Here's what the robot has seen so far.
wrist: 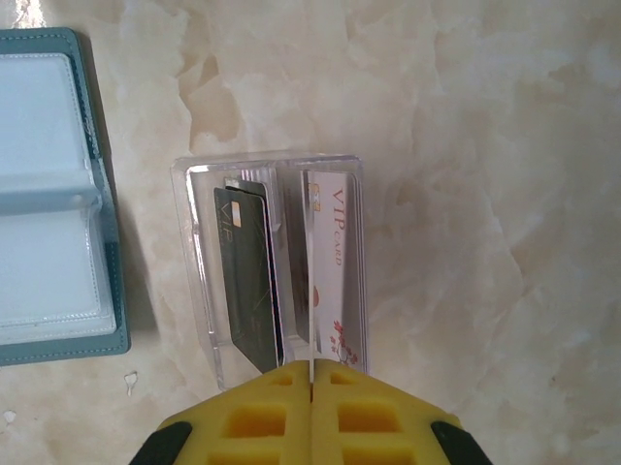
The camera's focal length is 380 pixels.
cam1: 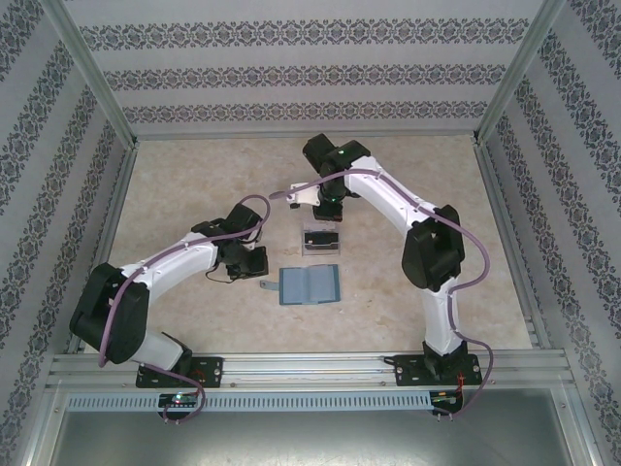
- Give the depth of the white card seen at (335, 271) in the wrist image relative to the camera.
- 15.2 cm.
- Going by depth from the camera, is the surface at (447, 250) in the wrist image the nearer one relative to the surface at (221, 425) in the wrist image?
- No.
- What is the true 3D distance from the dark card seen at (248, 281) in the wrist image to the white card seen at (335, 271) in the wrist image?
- 4.4 cm.
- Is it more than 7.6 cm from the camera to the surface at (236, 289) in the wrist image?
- Yes.
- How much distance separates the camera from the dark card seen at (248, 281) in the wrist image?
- 17.3 cm.
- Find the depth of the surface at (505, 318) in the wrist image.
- 23.0 cm.
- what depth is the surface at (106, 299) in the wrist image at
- 18.4 cm.
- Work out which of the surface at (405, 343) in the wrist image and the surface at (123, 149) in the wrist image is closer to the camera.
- The surface at (123, 149) in the wrist image.
